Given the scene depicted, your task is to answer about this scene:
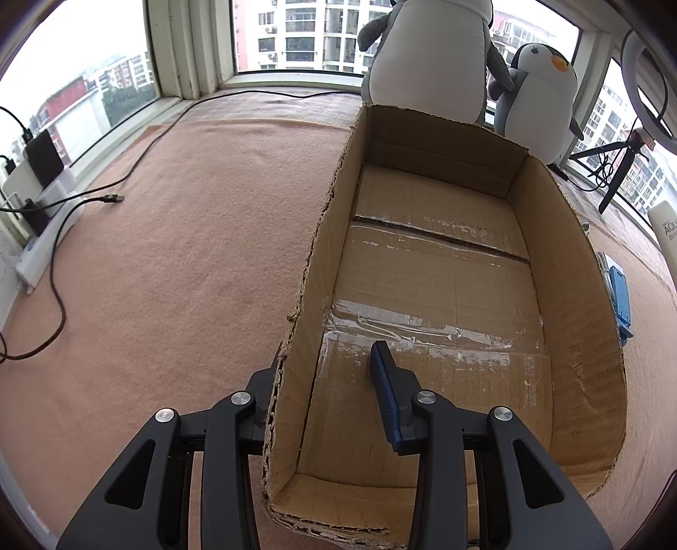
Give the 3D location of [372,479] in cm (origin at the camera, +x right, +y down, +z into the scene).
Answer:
(1.8, 9.3, 9.6)

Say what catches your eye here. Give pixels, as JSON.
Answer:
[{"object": "cardboard box", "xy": [593, 296]}]

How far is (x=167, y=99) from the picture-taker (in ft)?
1.092

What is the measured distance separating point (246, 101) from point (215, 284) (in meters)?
0.362

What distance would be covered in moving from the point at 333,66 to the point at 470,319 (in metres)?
0.482

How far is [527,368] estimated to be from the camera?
0.125 metres

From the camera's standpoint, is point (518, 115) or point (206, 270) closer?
point (206, 270)

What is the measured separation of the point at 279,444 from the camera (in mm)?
65

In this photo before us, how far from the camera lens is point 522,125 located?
0.251m

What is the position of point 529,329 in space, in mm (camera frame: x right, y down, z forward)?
(136, 34, 141)

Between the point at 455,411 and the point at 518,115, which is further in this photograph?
the point at 518,115

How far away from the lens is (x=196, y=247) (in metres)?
0.168

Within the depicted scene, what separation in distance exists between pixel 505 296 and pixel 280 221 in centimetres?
17.2

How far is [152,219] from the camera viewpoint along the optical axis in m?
0.183

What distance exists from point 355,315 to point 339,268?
0.033 meters

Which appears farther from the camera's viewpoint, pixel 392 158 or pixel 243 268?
pixel 392 158

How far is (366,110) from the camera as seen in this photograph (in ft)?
0.567

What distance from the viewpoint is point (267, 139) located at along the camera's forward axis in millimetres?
251
